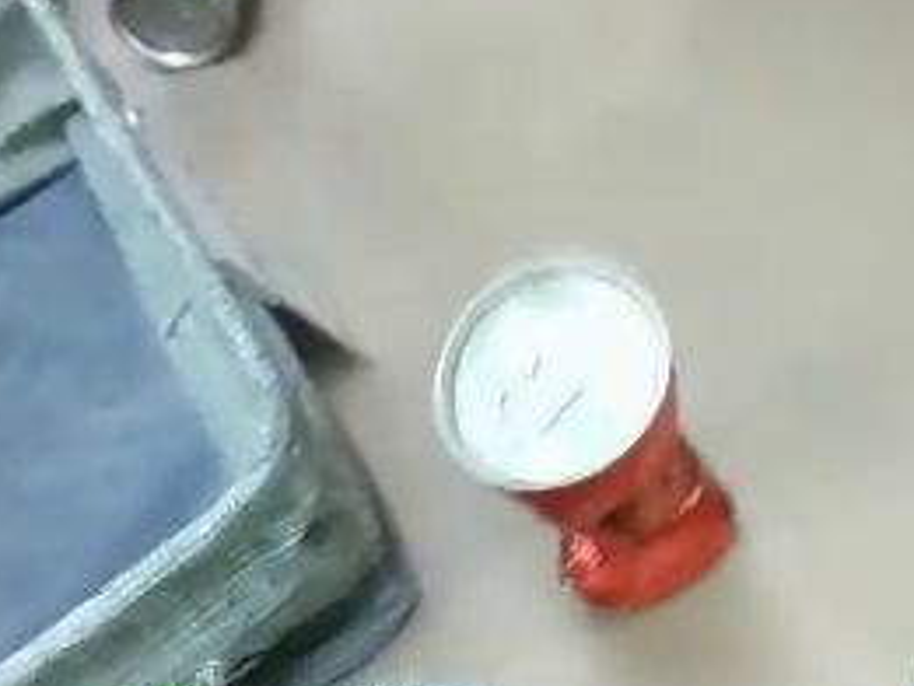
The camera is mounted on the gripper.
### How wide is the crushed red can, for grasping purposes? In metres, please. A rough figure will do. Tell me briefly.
0.05 m, roughly.

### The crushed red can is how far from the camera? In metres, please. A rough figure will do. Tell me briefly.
Looks like 0.27 m.

